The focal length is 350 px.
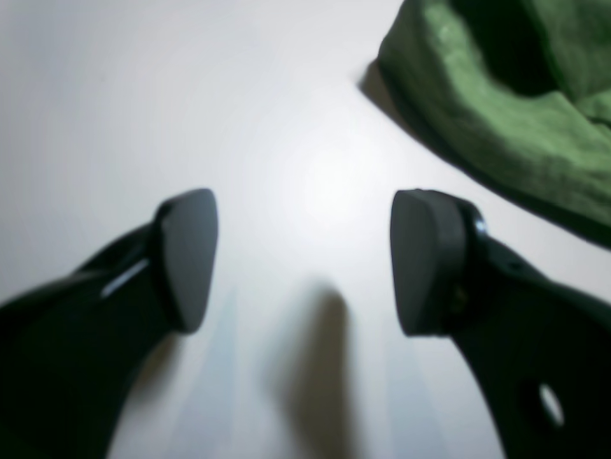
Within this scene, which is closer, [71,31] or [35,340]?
[35,340]

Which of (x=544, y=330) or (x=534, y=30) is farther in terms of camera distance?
(x=534, y=30)

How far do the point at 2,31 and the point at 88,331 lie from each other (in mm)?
178

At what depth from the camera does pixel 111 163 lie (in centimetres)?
14.7

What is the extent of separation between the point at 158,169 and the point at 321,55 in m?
0.105

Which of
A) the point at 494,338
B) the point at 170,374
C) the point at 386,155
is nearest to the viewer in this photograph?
the point at 494,338

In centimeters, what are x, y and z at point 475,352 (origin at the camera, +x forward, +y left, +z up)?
(7.8, -3.9, -2.8)

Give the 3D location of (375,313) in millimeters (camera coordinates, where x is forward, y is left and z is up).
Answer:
(146, -30, -35)

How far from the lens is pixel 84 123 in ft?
0.495

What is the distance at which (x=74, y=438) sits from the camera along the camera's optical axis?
0.060 m

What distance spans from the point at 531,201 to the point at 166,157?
183 millimetres

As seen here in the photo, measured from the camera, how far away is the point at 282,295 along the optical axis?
0.141 metres

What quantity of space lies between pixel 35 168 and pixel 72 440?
0.124 m

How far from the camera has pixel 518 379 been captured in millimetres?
66

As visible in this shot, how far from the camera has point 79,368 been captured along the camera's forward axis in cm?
6.1

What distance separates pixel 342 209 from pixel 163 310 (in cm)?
9.5

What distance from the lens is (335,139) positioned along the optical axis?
170 mm

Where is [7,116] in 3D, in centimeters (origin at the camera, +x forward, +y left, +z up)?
(14.6, 12.6, 4.8)

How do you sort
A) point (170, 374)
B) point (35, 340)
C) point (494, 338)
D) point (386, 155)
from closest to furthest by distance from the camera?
point (35, 340)
point (494, 338)
point (170, 374)
point (386, 155)

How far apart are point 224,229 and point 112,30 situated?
116 millimetres

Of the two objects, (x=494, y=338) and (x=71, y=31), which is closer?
(x=494, y=338)

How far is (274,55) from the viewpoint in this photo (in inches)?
7.13

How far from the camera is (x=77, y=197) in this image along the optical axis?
140 mm
